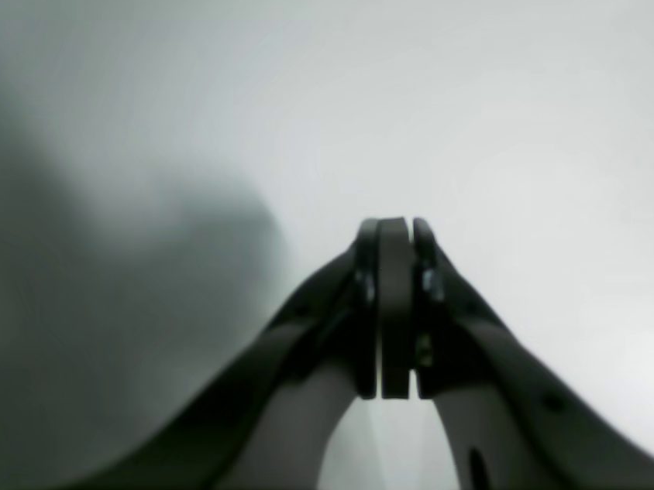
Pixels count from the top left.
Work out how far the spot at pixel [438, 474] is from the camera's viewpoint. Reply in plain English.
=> The spot at pixel [438, 474] sits about 7.2 inches away.
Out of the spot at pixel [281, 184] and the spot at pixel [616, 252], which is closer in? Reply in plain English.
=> I'd say the spot at pixel [616, 252].
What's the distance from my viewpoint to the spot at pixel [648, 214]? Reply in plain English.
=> Depth: 6.7 inches.
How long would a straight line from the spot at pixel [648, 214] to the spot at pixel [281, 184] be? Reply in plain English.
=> Around 6.8 inches, point to point.
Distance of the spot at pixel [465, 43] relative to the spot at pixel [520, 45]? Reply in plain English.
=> Estimated: 1.0 inches.
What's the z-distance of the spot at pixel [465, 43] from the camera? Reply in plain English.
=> Somewhere near 7.9 inches.
